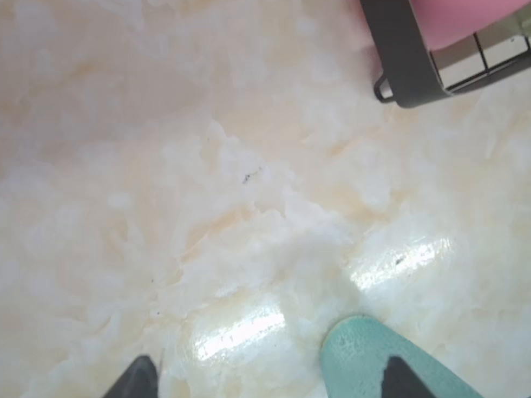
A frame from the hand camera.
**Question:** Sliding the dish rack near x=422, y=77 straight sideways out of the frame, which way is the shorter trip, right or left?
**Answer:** Right

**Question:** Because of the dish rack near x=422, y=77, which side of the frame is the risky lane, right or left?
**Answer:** Right

